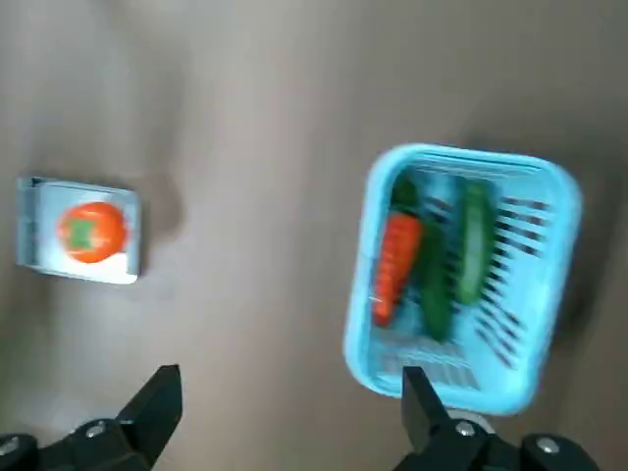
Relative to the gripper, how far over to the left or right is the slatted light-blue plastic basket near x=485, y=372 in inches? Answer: Estimate: 8.3 inches to the right.
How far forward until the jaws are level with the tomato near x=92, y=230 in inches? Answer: About 13.4 inches along the axis.
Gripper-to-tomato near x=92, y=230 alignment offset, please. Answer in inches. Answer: It needs 11.1 inches to the left and 1.0 inches up.
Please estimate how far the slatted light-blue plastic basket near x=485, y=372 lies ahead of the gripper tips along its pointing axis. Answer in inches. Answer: About 11.0 inches, forward only.
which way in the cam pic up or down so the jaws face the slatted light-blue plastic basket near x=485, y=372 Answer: The gripper should go down.
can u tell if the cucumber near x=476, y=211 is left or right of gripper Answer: Looks like right.
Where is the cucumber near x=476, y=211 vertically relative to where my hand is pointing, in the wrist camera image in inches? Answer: Around 1.9 inches up, I think.
